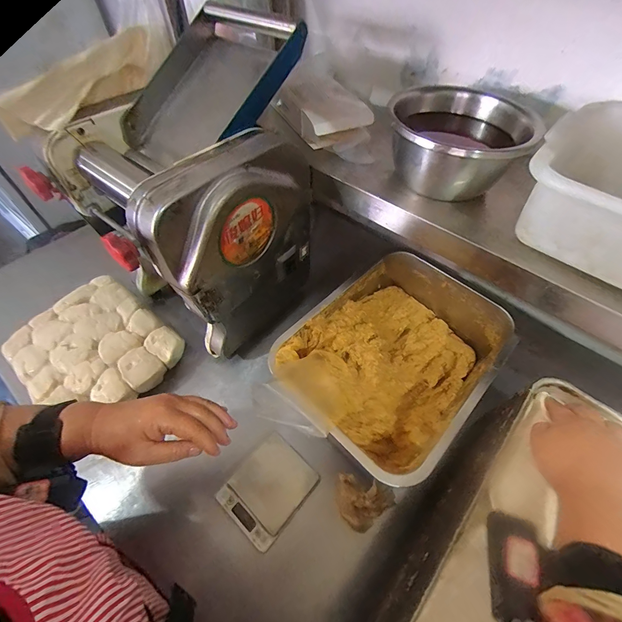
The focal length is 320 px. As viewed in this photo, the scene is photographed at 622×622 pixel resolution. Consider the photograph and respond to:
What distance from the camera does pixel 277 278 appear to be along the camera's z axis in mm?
581

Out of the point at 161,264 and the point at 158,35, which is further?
the point at 158,35

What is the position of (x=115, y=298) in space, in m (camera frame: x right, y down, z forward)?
(-0.391, -0.025, 0.641)

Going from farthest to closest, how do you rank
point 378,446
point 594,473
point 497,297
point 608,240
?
point 497,297, point 378,446, point 608,240, point 594,473

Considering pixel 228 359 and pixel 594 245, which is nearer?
pixel 594 245

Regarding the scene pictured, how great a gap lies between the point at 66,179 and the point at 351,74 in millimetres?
557

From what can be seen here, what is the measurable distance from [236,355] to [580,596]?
1.740ft

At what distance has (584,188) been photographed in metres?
0.30

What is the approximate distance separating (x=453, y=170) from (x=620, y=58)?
0.28 metres

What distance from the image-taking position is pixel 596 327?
1.488ft

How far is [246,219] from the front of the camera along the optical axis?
408mm

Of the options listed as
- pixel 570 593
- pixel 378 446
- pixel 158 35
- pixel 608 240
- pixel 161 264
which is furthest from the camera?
pixel 158 35

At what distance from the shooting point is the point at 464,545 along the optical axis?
30.9 cm

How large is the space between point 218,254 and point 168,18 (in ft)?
1.52

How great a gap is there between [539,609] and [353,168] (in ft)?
1.72

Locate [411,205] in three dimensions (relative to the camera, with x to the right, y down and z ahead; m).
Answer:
(0.159, -0.166, 0.488)

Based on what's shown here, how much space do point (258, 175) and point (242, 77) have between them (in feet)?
0.84

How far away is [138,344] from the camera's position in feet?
1.93

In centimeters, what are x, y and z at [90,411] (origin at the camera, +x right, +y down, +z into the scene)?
(-23.2, 10.6, 33.9)

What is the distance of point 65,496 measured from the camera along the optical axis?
313 millimetres

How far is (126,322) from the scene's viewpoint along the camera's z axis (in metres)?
0.61

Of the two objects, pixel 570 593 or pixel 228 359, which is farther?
pixel 228 359

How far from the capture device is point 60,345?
0.56 metres
